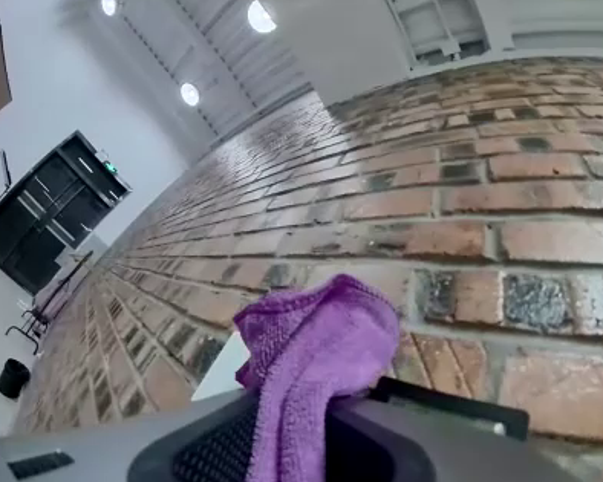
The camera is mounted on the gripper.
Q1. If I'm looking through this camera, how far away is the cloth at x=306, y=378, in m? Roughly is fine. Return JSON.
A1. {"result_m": 0.08}

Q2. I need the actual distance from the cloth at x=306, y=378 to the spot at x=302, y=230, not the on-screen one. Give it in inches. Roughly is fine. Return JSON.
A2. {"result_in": 10}

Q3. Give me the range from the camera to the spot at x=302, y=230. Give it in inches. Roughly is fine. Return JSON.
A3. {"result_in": 13}

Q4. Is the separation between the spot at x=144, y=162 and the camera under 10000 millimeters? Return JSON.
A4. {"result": true}

